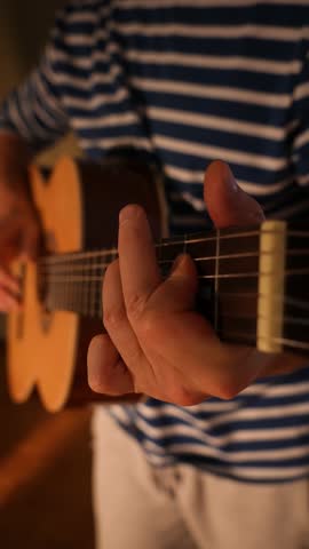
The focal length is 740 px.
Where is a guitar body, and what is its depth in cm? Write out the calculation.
Pixel: (70, 230)
Edges: (24, 399), (107, 161)
Apparent size = sqrt((107 - 24)**2 + (399 - 161)**2) = 252 px
Real size ~ 32.0 cm
Depth = focal length * real size / apparent size = 740 * 32.0 / 252 = 94.0 cm
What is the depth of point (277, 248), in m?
0.484
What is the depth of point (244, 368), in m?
0.532
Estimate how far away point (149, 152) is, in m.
0.888
